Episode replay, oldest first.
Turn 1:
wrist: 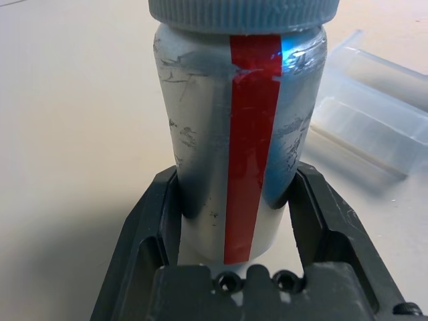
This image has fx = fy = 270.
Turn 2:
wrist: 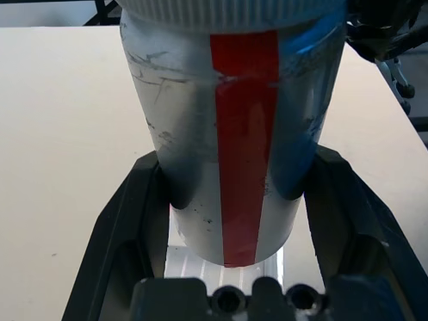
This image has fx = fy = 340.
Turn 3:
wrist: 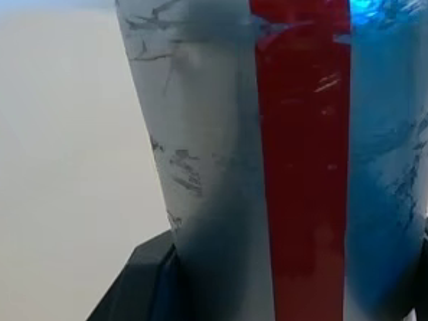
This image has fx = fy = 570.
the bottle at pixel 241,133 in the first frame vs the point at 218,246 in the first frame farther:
The point at 218,246 in the first frame
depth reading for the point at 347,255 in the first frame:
7.2 cm
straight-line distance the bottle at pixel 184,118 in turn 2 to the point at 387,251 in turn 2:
5.3 cm
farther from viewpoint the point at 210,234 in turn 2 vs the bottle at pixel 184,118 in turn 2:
The point at 210,234 in turn 2
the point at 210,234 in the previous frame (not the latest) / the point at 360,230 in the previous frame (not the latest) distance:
4.9 cm
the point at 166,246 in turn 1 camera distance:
8.0 cm
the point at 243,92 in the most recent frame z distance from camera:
7.3 cm
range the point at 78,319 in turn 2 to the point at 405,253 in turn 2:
6.7 cm
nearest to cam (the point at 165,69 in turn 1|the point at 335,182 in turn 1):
The point at 165,69 in turn 1
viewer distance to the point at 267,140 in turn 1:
7.5 cm
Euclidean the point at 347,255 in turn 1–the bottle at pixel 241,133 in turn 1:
4.5 cm
